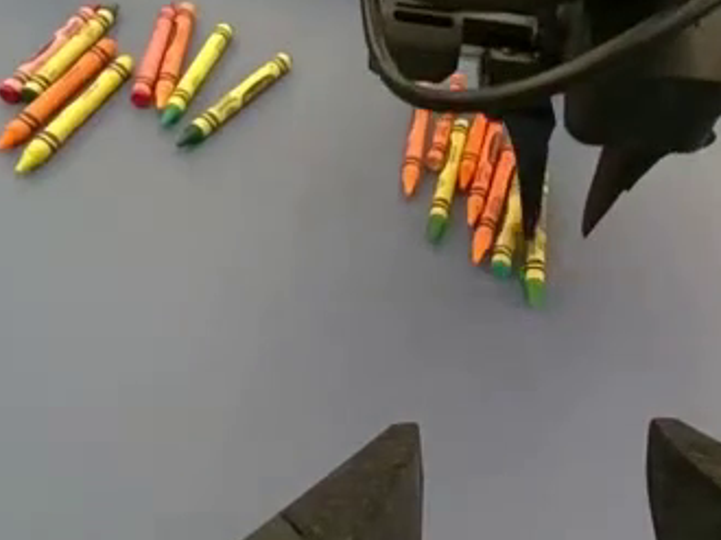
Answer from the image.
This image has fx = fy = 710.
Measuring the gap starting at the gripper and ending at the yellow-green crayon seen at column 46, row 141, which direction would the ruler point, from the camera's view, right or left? left
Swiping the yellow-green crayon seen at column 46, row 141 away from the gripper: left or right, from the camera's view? left
